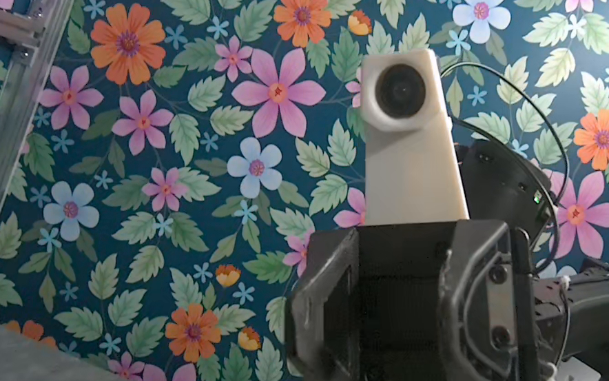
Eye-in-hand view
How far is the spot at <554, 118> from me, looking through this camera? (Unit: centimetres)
It's about 65.2 cm away.

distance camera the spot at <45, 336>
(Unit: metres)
I'd say 0.850 m.

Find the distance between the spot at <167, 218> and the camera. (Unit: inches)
31.5 in.

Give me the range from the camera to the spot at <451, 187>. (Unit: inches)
It's roughly 7.9 in from the lens.

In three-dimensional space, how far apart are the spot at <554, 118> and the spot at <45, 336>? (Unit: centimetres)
About 87.1 cm.

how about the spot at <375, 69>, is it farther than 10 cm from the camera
yes

